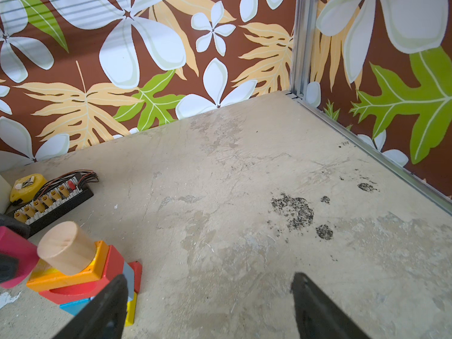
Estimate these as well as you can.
(1) Is the tan cylinder @ (x=67, y=249) narrow enough to fit between fingers with a 0.094m opening?
Solution: Yes.
(2) Considering the location of the pink cylinder @ (x=1, y=241), what displacement along the camera's left/right, up/down and forward/back would the orange block @ (x=45, y=279) need to reach it? Give it in meters.
Solution: Left by 0.006m, then up by 0.039m, then back by 0.030m.
(3) Does the tan cylinder @ (x=67, y=249) have to shift right or left so it's in the horizontal middle of the photo?
Solution: Right.
